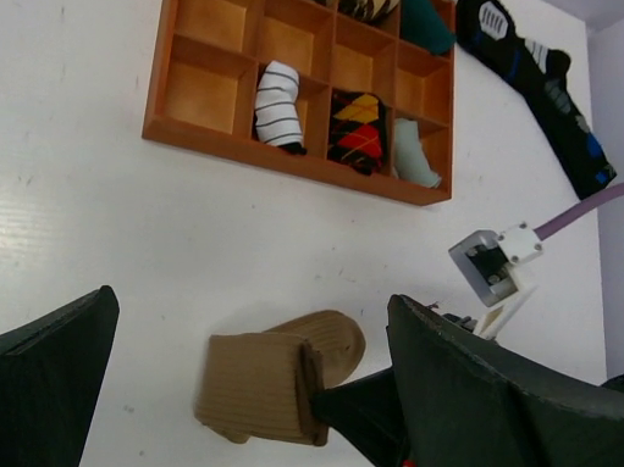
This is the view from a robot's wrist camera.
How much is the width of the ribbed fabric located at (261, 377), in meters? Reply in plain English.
Width-wise, the ribbed fabric located at (261, 377) comes in at 0.079 m.
